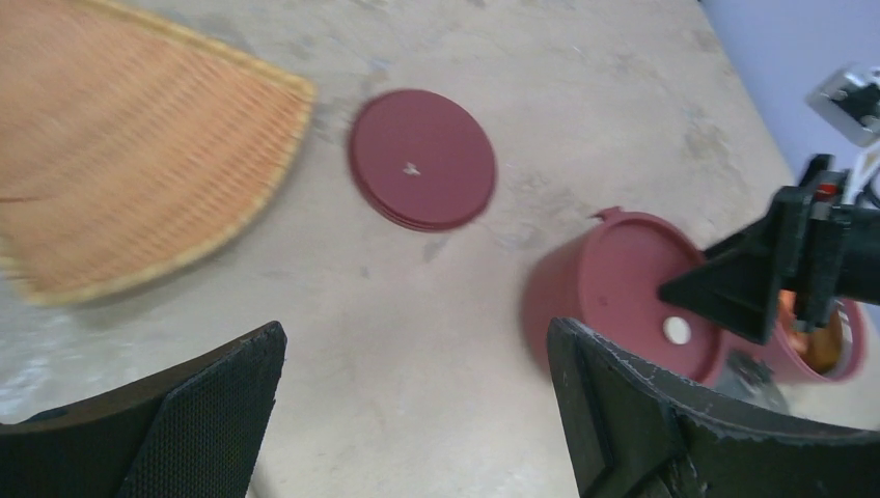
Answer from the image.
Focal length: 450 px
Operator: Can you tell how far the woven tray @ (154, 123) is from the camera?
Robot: The distance from the camera to the woven tray is 32.9 cm.
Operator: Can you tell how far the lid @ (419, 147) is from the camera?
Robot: The distance from the camera to the lid @ (419, 147) is 41.0 cm.
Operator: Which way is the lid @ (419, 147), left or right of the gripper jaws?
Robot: The lateral correction needed for the lid @ (419, 147) is to the left.
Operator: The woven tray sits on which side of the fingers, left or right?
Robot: Relative to my fingers, the woven tray is on my left.
